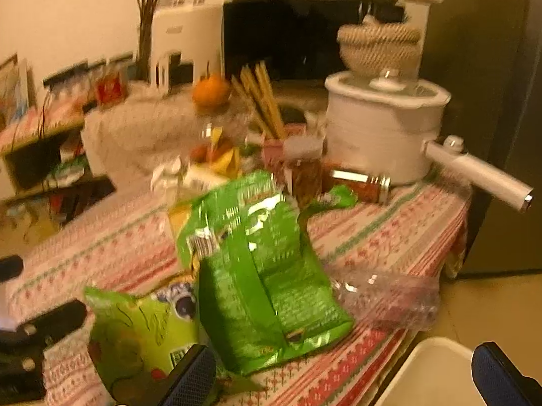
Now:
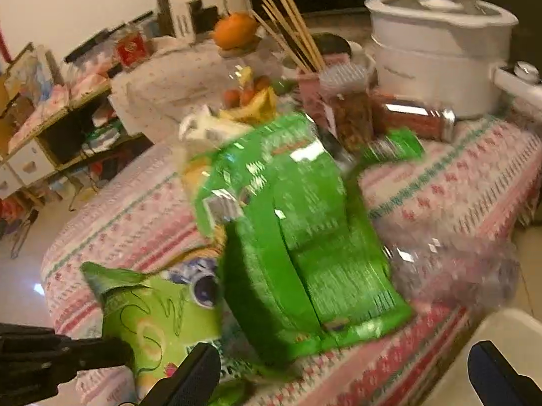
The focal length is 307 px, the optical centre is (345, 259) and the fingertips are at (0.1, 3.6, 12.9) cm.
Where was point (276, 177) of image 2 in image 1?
[249, 218]
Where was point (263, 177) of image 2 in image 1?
[239, 219]
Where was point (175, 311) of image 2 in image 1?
[158, 324]
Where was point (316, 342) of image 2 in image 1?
[279, 353]
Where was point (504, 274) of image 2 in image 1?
[430, 302]
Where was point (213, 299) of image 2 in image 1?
[191, 315]
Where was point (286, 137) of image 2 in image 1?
[255, 190]
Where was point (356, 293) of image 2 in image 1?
[310, 309]
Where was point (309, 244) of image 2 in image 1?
[273, 270]
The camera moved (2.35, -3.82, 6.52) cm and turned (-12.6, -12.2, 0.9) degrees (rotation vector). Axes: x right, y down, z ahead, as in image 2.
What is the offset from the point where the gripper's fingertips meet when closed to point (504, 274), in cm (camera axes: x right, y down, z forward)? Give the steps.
In image 1: (430, 302)
Lens distortion: large, but it has little effect on this depth
Corrected for the turn = (430, 302) rotated by (12.6, 12.2, -0.9) degrees = (506, 233)
Parallax in y = 233 − 274 = -41 px
Pixels from centre = 233 − 259 = -26 px
Depth = (focal length × move down − pixels from centre × move ahead) / parallax = (307 × (-3.82) − (-26) × 6.52) / (-41) = (-1172.74 − (-169.52)) / (-41) = -1003.22 / (-41) = 24.5 cm
Right of the camera ≈ 14.1 cm
Down from the camera ≈ 1.3 cm
From the fingertips = (right, down, depth) − fingertips = (14.1, 1.3, 24.5) − (0.1, 3.6, 12.9) = (14.0, -2.3, 11.6) cm
Is that point where the fingertips would close? no
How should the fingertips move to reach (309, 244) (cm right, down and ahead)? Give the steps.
In image 1: (273, 270)
Lens distortion: small
Corrected for the turn = (273, 270) rotated by (12.6, 12.2, -0.9) degrees = (339, 203)
Parallax in y = 203 − 244 = -41 px
Pixels from centre = 203 − 259 = -56 px
Depth = (focal length × move down − pixels from centre × move ahead) / parallax = (307 × (-3.82) − (-56) × 6.52) / (-41) = (-1172.74 − (-365.12)) / (-41) = -807.62 / (-41) = 19.7 cm
Right of the camera = (x − centre x) × depth / focal length = (309 − 345) × 19.7 / 307 = -2.3 cm
Down from the camera = (y − centre y) × depth / focal length = (244 − 259) × 19.7 / 307 = -1.0 cm
From the fingertips = (right, down, depth) − fingertips = (-2.3, -1.0, 19.7) − (0.1, 3.6, 12.9) = (-2.4, -4.6, 6.8) cm
Is that point where the fingertips would close? no
